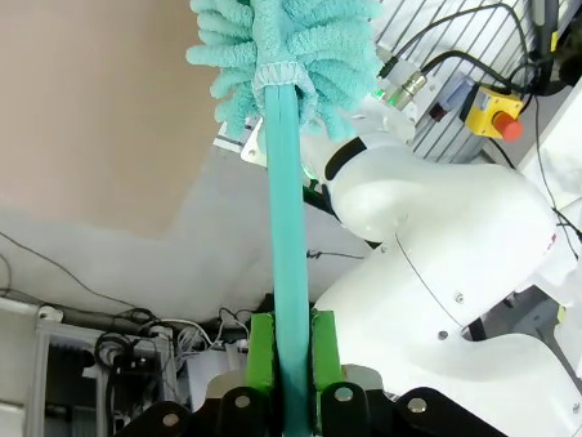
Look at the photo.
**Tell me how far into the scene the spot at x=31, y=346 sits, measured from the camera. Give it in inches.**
Seen from the camera, the spot at x=31, y=346 lies at a depth of 74.6 inches.

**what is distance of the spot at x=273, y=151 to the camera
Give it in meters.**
Relative to the camera, the spot at x=273, y=151 sits at a depth of 0.126 meters.

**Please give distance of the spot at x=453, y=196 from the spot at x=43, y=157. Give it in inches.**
The real-world distance between the spot at x=453, y=196 and the spot at x=43, y=157 is approximately 16.5 inches.

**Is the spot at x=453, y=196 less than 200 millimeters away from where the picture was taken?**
No

